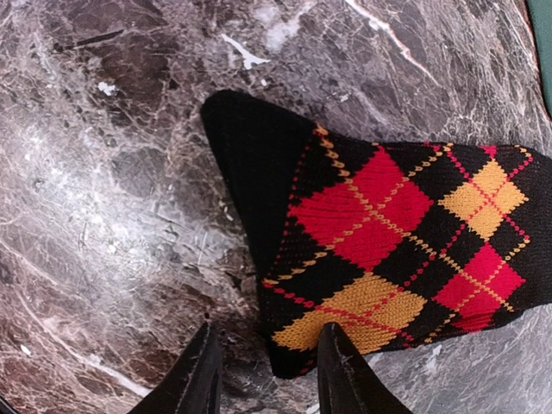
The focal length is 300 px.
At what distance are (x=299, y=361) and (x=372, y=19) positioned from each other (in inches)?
5.20

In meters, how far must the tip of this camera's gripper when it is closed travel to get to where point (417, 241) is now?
0.066

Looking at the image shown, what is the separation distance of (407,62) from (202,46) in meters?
0.079

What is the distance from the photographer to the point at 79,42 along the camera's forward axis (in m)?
0.076

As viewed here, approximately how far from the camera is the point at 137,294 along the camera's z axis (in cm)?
8.9

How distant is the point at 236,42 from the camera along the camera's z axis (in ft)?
0.286

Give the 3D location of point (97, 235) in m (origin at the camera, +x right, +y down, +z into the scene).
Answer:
(-0.055, 0.009, 0.085)

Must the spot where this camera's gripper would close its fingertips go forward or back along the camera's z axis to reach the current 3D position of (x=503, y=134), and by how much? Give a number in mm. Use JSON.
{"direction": "forward", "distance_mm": 22}

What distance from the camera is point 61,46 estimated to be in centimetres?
7.5

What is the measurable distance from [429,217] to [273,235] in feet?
0.191

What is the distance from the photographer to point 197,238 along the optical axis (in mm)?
91

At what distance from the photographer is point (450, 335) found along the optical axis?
0.106m

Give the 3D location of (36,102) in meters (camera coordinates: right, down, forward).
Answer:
(-0.079, -0.036, 0.075)

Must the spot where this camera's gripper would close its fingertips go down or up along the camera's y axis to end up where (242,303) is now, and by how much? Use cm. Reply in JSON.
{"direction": "up", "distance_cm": 1.9}

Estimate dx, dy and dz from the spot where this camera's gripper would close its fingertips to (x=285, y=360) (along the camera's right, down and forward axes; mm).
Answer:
(6, 2, 1)

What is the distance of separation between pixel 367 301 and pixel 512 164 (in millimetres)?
95

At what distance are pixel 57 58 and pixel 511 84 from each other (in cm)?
21.2

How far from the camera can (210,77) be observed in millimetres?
87

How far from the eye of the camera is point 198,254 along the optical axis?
0.092m

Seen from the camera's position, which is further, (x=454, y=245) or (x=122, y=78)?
(x=454, y=245)

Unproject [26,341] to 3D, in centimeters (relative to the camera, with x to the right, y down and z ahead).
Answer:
(-9.5, 5.3, 8.1)

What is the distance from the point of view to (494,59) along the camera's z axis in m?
0.111

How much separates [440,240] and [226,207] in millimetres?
80
